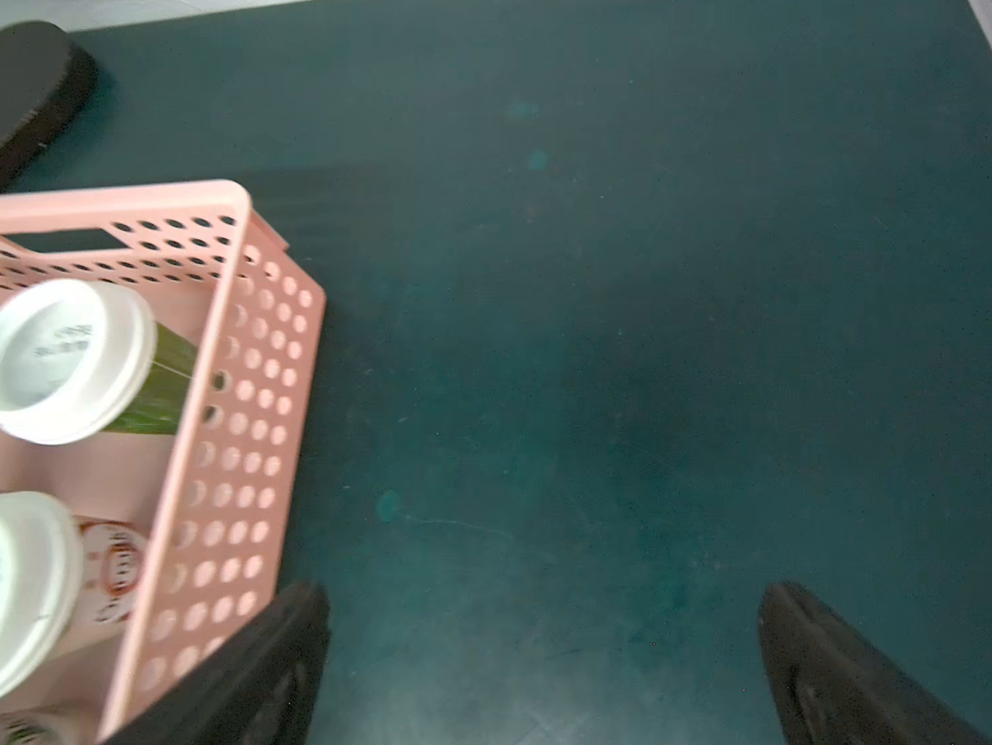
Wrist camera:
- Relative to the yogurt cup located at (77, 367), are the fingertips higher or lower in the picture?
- lower
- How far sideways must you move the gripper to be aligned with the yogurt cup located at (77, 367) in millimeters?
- left by 215 mm
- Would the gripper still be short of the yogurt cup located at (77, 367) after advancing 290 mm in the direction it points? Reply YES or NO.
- NO
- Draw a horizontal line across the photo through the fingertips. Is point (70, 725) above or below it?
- below
